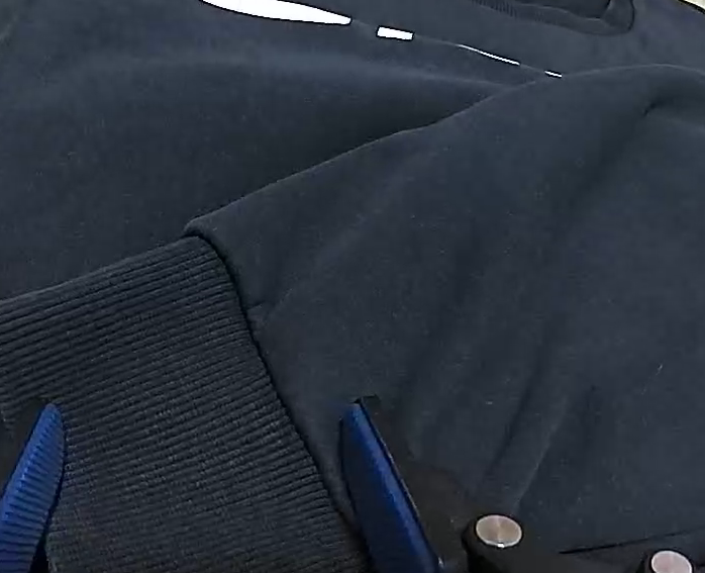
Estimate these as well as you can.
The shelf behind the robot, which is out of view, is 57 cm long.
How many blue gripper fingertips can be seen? There are two blue fingertips in view.
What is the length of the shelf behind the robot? 57 cm
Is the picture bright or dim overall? It looks fairly dim overall, mostly because dark fabric fills nearly all of the frame.
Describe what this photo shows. A dark sweatshirt fills almost the whole view, with a sleeve lying across its body and a ribbed cuff at the lower left. Some white markings or gaps show near the top, along with part of the collar. Blue-tipped gripper fingers reach in from the bottom edge.
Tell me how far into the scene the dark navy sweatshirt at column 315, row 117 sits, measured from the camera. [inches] ~6.4 inches.
